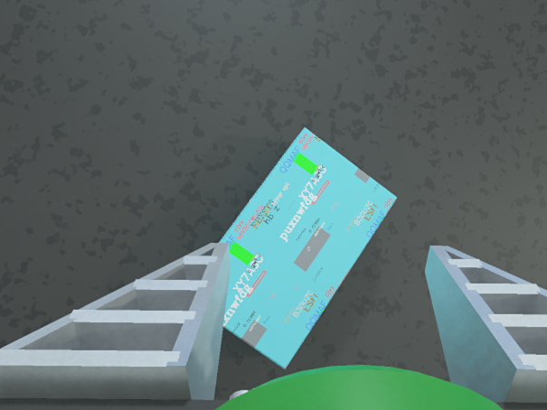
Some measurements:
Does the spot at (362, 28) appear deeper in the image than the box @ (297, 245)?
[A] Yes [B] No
[A]
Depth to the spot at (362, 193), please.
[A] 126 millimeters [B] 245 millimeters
[B]
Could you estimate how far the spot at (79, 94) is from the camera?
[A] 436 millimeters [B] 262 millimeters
[B]
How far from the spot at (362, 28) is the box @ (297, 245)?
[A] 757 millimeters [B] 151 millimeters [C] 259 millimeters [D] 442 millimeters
[B]
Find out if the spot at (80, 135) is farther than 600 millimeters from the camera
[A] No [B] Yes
[A]
